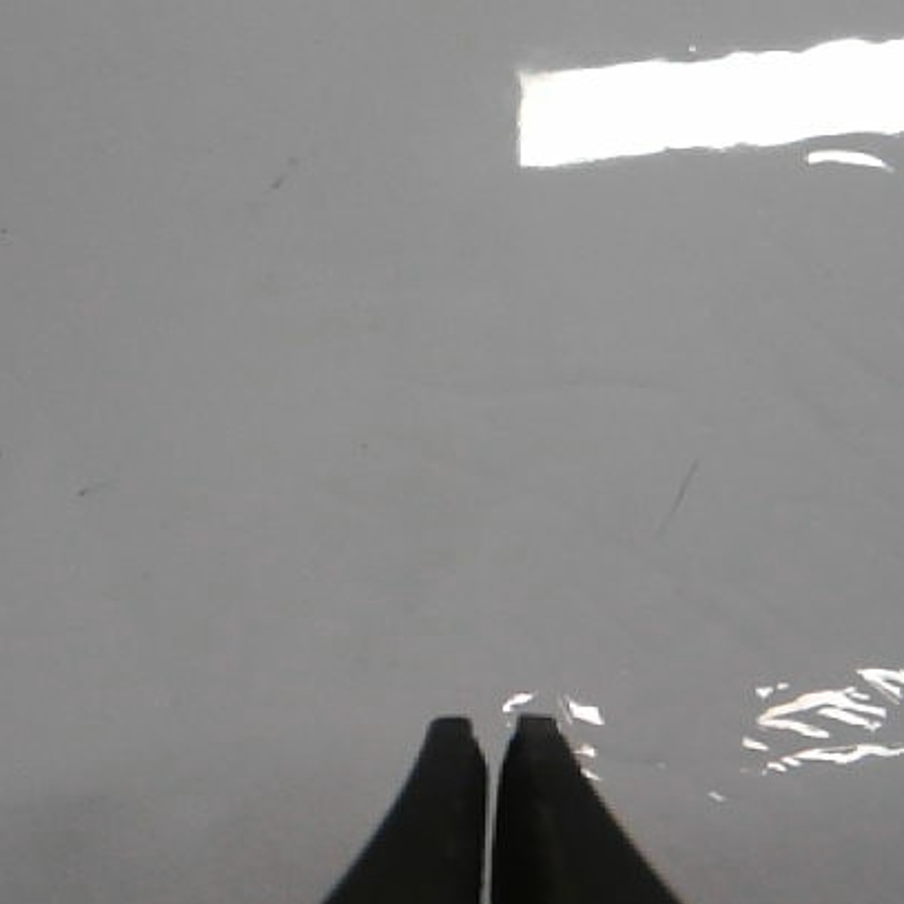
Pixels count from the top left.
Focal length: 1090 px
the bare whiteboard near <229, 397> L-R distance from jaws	Left 5.0 cm.
